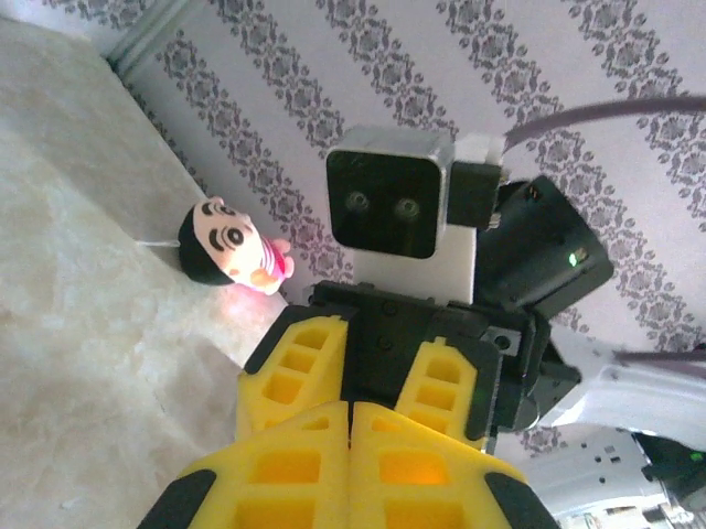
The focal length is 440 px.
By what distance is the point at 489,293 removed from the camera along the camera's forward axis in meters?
0.225

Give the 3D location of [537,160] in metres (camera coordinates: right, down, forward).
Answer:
(0.288, -0.162, 0.647)

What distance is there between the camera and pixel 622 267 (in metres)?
0.662

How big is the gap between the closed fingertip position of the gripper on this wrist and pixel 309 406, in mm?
40

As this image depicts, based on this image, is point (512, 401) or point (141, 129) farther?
point (141, 129)

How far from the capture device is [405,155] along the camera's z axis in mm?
144

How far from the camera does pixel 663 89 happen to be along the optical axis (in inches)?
22.93

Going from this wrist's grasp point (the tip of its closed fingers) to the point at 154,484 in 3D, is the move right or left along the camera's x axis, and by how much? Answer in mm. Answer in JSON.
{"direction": "left", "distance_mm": 164}

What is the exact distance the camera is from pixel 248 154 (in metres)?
0.741

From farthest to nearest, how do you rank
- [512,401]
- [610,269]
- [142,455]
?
[142,455], [610,269], [512,401]

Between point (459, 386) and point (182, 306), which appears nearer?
point (459, 386)

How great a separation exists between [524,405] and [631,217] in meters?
0.515

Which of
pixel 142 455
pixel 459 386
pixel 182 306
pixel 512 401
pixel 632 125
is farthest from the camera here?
pixel 632 125

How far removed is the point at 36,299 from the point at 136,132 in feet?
1.126

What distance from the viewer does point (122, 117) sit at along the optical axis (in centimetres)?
62.6

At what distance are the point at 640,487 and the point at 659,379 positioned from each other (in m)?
0.133

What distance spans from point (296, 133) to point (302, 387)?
0.639m

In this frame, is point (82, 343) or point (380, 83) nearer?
point (82, 343)

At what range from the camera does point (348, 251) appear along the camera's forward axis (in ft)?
2.458

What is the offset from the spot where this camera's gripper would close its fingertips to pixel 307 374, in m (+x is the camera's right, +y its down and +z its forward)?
(-0.013, -0.001, 0.044)

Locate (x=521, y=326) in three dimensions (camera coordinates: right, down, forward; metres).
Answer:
(0.070, 0.024, 0.173)

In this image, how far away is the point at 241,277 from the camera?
0.545 metres

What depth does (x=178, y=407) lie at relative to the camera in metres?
0.433

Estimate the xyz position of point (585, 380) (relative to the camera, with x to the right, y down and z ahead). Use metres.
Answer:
(0.162, 0.076, 0.291)

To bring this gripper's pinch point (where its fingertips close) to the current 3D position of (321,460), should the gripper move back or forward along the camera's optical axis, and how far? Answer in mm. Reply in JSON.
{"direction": "back", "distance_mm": 25}

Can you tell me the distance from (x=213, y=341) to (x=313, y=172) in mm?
335

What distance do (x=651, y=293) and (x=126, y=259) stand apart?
0.742 m
